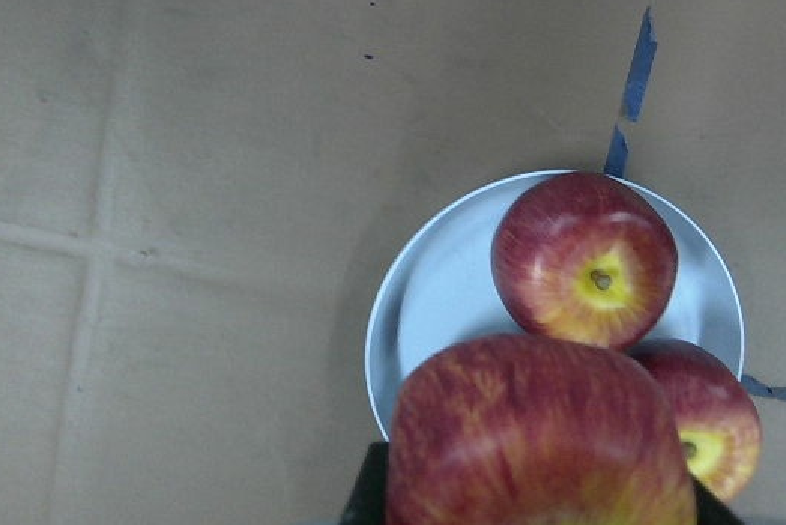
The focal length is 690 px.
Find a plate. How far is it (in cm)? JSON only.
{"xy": [436, 301], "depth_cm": 34.1}
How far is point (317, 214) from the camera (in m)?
0.336
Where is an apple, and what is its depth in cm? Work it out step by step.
Position in the image: (540, 473)
Opposite edges: (389, 460), (684, 460)
Apparent size = 684 − 389 = 295 px
Physical size ≈ 5.3 cm
Depth = focal length × physical size / apparent size = 690 × 5.3 / 295 = 12.4 cm
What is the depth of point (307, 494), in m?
0.360
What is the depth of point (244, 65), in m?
0.322
